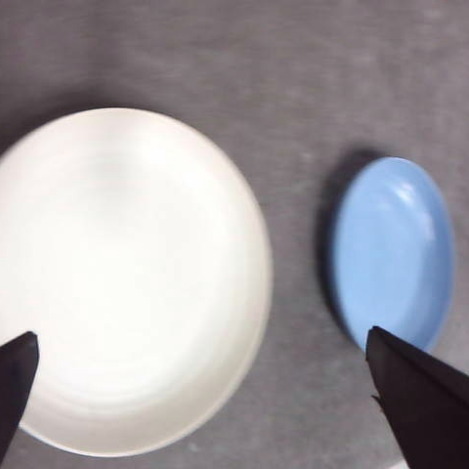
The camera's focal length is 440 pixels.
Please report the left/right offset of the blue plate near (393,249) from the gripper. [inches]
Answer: 7.4 inches to the right
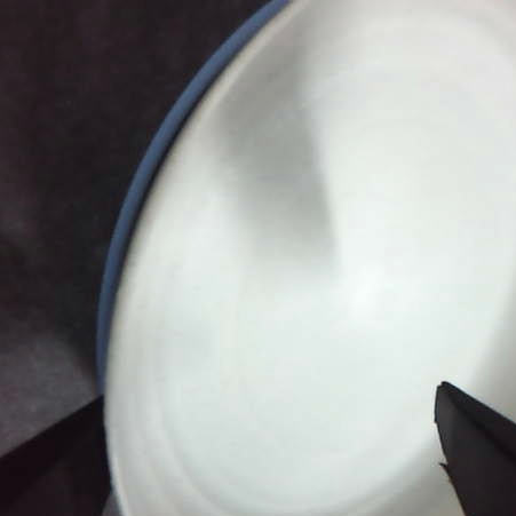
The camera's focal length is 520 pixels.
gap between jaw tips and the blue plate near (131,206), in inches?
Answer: About 2.5 inches
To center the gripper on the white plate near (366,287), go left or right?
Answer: Right
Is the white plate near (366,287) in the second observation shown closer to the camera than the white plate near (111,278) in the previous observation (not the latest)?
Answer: Yes
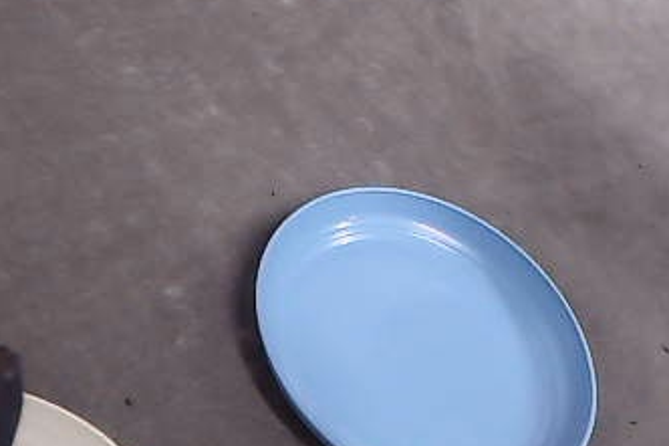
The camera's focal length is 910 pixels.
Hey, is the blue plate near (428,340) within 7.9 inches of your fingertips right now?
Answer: No
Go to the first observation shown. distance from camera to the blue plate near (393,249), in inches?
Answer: About 17.6 inches
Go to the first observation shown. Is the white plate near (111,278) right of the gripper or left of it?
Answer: Left
